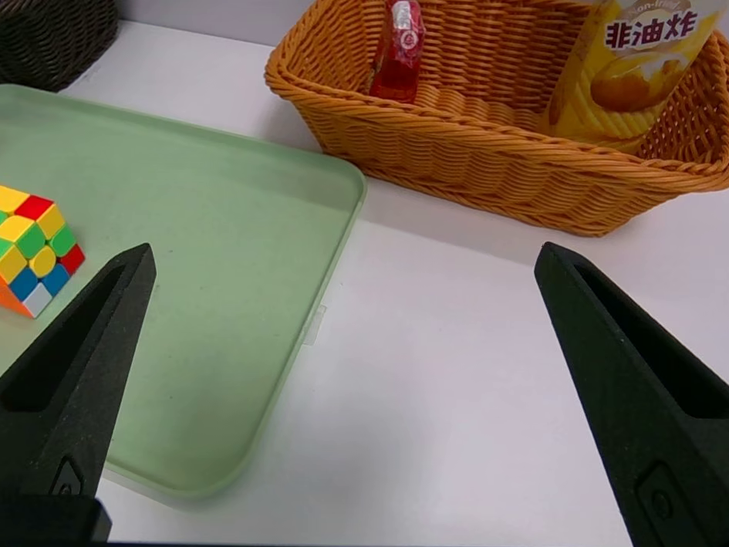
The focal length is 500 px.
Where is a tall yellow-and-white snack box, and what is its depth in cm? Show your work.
Position in the image: (632, 65)
Edges: (579, 34), (674, 88)
Apparent size = √((674 - 579)² + (88 - 34)²) = 109 px
Real size ≈ 6.4 cm
Depth = focal length × real size / apparent size = 500 × 6.4 / 109 = 29.4 cm
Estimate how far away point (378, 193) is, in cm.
39.9
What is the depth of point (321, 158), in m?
0.399
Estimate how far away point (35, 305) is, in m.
0.321
